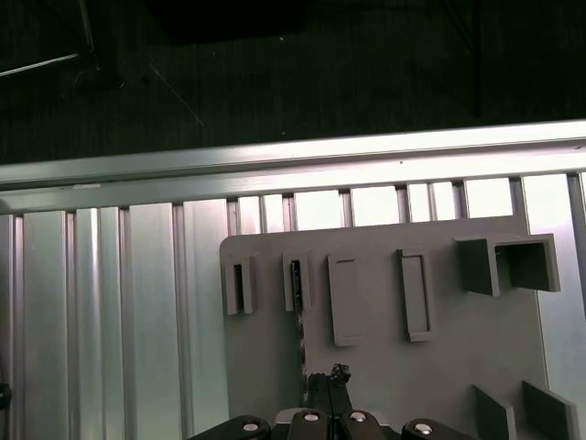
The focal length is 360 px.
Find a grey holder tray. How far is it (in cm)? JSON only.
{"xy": [396, 311], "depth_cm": 24.1}
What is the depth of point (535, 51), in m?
1.069
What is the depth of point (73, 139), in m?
1.107
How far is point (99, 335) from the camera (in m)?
0.250
